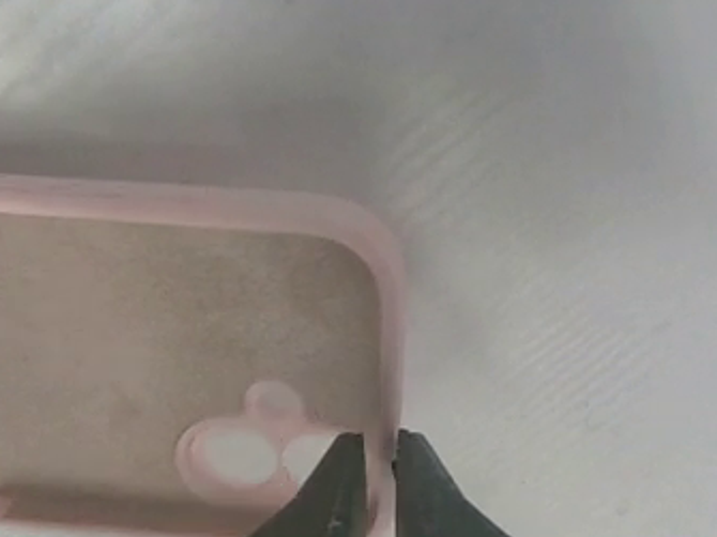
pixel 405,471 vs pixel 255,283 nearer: pixel 405,471
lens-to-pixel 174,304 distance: 0.157 meters
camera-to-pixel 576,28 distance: 0.167 meters
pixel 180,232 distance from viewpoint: 0.150 meters
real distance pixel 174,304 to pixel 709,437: 0.142 meters
